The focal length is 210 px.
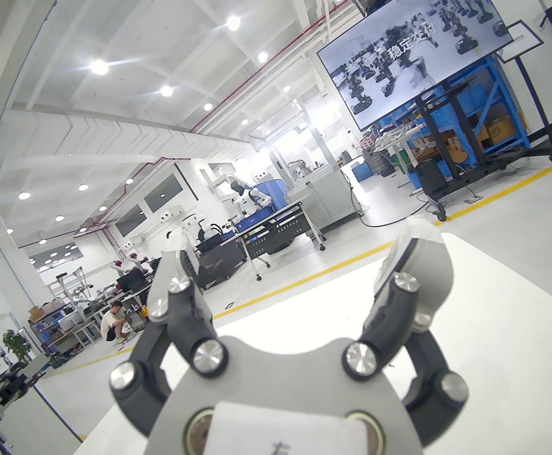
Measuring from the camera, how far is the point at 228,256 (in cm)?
412.2

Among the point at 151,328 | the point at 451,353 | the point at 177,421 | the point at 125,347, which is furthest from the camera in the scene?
the point at 125,347

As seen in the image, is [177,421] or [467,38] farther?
[467,38]

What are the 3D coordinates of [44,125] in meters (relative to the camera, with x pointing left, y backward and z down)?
(3.171, -2.675, -1.199)

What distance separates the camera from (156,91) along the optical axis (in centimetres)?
384.1

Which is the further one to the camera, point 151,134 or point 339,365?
point 151,134

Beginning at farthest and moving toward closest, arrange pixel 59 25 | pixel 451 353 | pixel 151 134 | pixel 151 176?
1. pixel 151 176
2. pixel 151 134
3. pixel 59 25
4. pixel 451 353

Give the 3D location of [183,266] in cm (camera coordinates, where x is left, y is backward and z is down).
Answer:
(4.4, -10.4, 2.7)

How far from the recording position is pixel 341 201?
320.3cm

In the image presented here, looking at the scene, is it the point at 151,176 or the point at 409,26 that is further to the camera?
the point at 151,176

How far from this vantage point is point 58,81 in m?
2.64

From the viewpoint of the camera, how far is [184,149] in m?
5.28

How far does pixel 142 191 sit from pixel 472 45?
22.766ft

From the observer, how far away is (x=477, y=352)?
0.728ft

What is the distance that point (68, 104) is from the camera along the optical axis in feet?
9.87

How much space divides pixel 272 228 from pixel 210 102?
372.6cm

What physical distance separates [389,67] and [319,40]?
396.9cm

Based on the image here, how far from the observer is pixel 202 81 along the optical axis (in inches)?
167.50

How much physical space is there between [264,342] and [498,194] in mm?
2275

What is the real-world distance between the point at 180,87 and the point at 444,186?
15.211ft

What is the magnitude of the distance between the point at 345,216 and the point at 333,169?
0.75 metres

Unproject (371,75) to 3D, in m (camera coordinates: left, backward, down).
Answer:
(-0.799, -1.632, -1.095)

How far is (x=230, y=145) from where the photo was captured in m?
6.24
